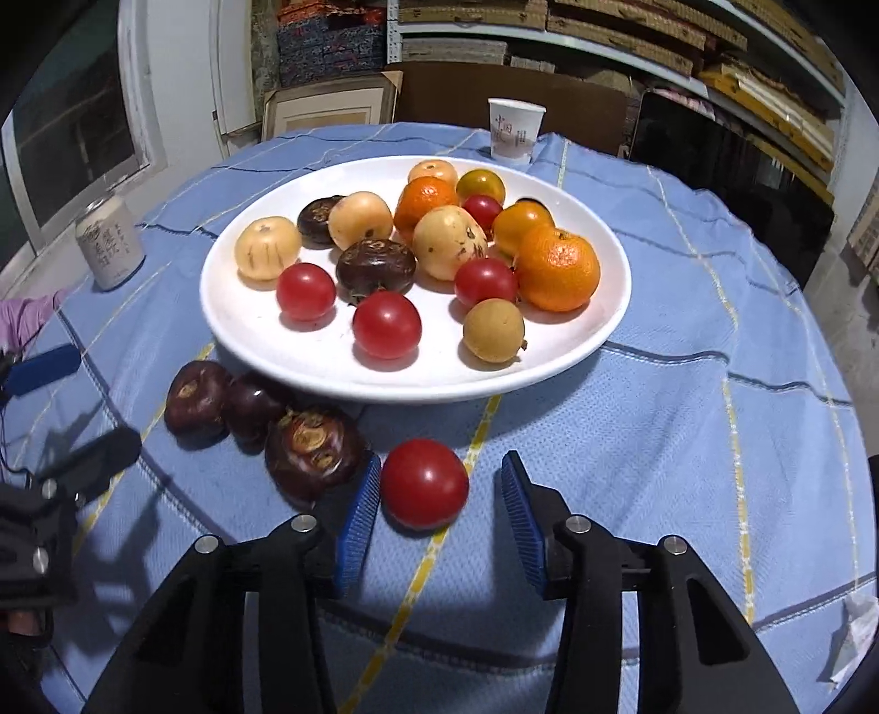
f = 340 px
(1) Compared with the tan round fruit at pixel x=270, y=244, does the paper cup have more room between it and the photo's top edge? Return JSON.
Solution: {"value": "no"}
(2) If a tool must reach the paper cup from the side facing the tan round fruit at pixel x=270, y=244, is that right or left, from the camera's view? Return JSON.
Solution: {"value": "left"}
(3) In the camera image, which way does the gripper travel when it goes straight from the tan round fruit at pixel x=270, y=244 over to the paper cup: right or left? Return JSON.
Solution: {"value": "right"}
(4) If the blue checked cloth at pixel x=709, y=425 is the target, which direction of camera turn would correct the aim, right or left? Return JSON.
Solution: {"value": "right"}
